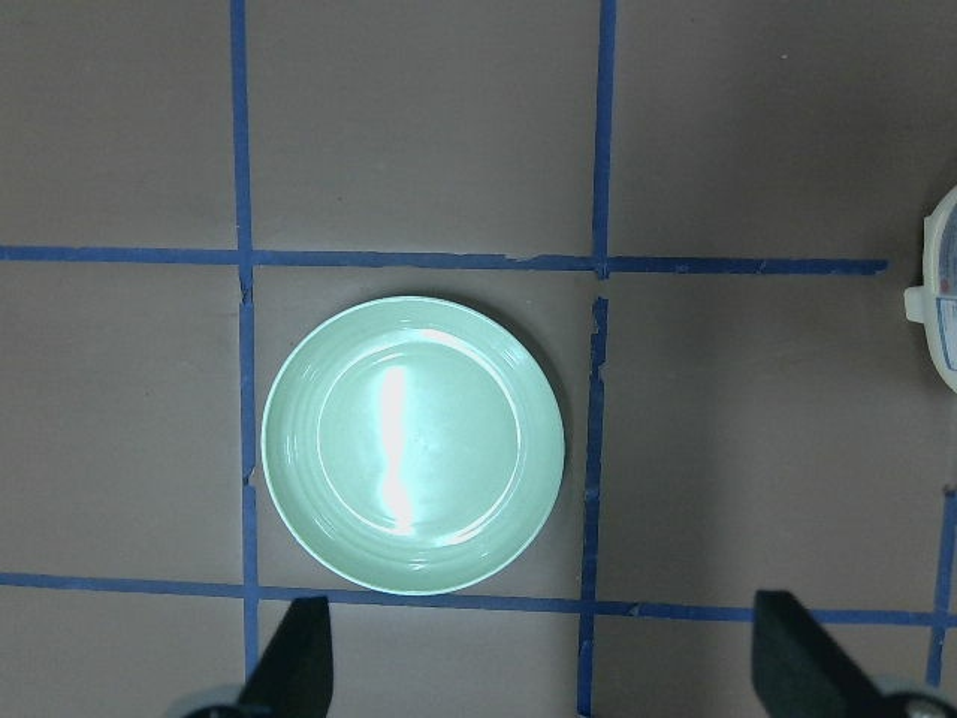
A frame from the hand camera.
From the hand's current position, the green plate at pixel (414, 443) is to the left.
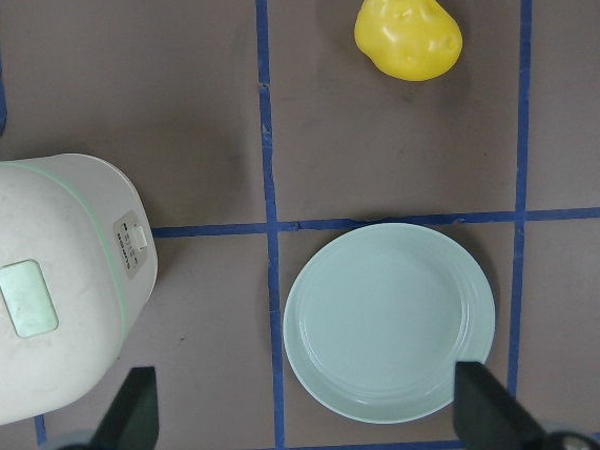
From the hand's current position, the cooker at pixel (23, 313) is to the left.
